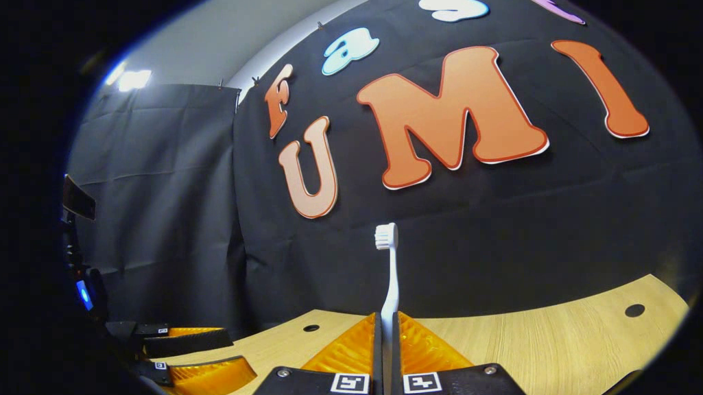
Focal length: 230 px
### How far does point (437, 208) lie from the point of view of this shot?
44.6 cm

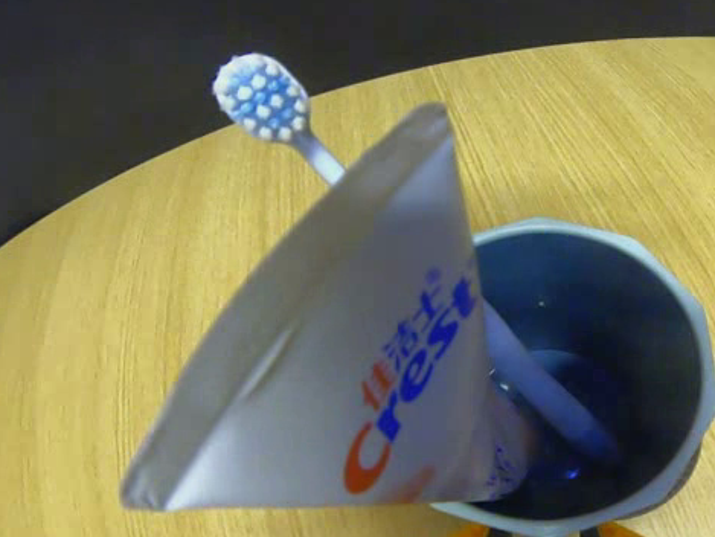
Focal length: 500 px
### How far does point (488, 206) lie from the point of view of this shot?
31.2 cm

